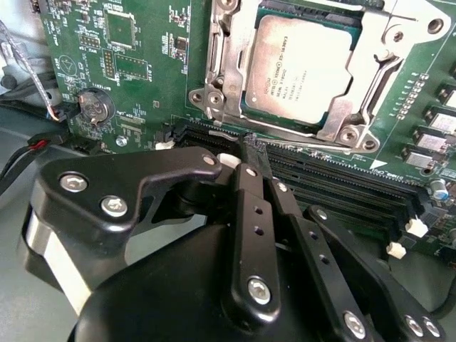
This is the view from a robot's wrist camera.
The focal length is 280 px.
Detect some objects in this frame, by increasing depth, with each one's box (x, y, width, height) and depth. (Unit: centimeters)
metal CPU socket bracket: [189, 0, 262, 153]; 10.8 cm
green motherboard: [41, 0, 415, 253]; 15.0 cm
black cable: [0, 148, 47, 48]; 17.0 cm
black cable: [0, 146, 31, 34]; 17.9 cm
black cable: [11, 72, 45, 19]; 19.6 cm
black cable: [0, 78, 58, 24]; 21.2 cm
black cable: [0, 100, 47, 18]; 22.2 cm

